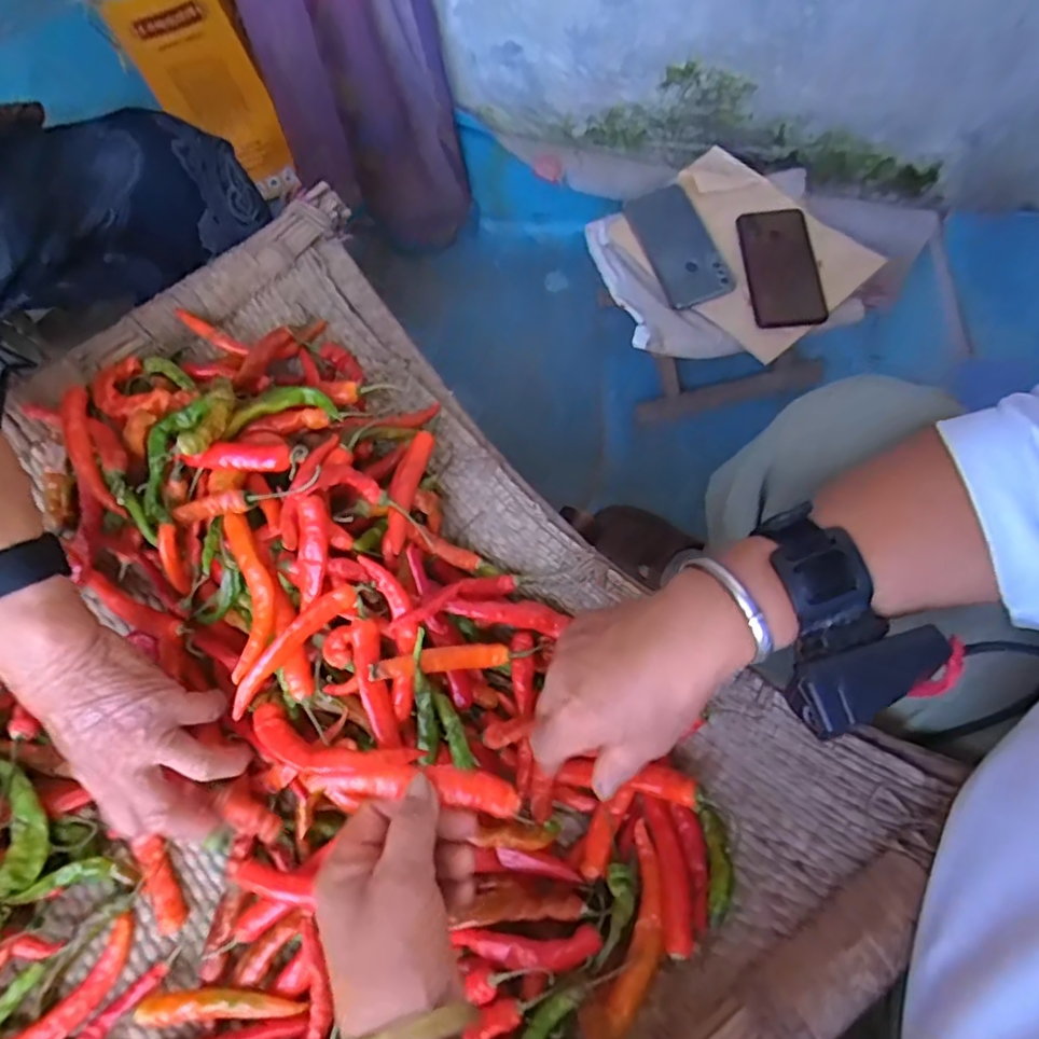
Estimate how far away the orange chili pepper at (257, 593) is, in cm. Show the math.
Edges: (227, 512), (237, 684)
Actual span across the line of sight ≈ 10.5 cm
Apparent span = √((237 - 227)² + (684 - 512)²) = 172 px
Focal length ≈ 650 px
Depth = focal length · actual span / apparent span = 650 · 10.5 / 172 = 39.7 cm
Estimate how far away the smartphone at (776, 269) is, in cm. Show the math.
Edges: (765, 211), (793, 327)
Actual span across the line of sight ≈ 13.8 cm
Apparent span = √((793 - 765)² + (327 - 211)²) = 119 px
Depth = focal length · actual span / apparent span = 650 · 13.8 / 119 = 75.4 cm
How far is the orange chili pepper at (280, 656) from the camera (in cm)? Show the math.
Edges: (233, 708), (354, 589)
Actual span across the line of sight ≈ 10.2 cm
Apparent span = √((354 - 233)² + (708 - 589)²) = 170 px
Depth = focal length · actual span / apparent span = 650 · 10.2 / 170 = 39.0 cm
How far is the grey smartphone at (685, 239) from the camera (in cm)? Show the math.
Edges: (650, 192), (707, 301)
Actual span across the line of sight ≈ 14.3 cm
Apparent span = √((707 - 650)² + (301 - 192)²) = 123 px
Depth = focal length · actual span / apparent span = 650 · 14.3 / 123 = 75.6 cm
